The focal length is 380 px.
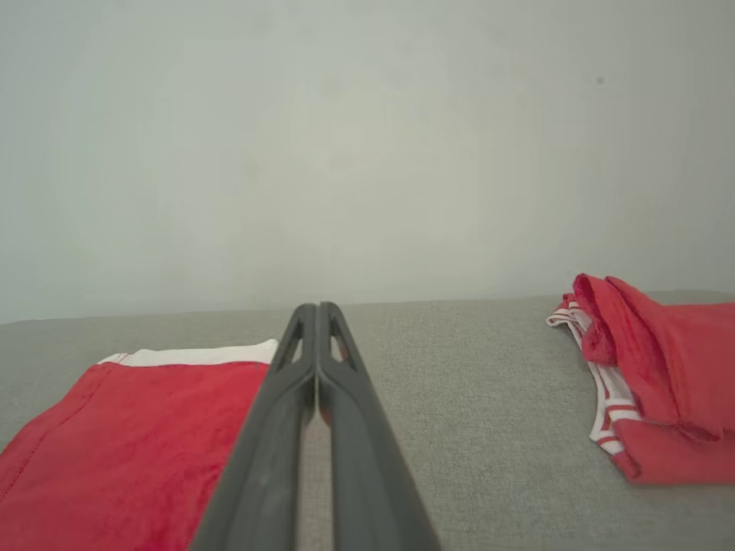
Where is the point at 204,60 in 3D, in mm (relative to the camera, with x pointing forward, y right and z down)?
(498, -219, -289)

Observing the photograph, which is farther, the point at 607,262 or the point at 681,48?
the point at 607,262

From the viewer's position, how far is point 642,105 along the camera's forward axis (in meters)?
0.48

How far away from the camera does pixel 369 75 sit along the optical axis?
0.49m

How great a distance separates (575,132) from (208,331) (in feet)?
1.66

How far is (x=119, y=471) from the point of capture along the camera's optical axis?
0.18m

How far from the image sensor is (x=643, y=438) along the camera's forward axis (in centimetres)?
21.5

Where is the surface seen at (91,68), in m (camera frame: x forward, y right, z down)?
(0.512, -0.398, -0.301)

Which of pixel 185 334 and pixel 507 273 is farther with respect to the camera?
pixel 507 273

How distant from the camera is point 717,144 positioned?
487 millimetres

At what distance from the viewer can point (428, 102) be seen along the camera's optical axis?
49.7 cm

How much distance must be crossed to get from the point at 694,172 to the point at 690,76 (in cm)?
11.4

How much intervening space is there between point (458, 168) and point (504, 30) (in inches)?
6.24

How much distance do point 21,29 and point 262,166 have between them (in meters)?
0.41

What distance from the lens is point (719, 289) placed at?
21.80 inches

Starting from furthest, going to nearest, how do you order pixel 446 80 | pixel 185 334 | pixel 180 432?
pixel 446 80
pixel 185 334
pixel 180 432

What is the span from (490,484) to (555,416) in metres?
0.07

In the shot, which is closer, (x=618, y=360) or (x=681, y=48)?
(x=618, y=360)

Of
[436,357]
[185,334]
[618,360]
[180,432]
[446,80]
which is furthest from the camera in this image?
[446,80]

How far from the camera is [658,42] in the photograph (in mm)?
455

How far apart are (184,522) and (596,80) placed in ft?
1.93

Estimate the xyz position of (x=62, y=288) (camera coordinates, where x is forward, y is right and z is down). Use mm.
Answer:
(655, -587, 22)

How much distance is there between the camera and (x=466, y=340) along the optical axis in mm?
340
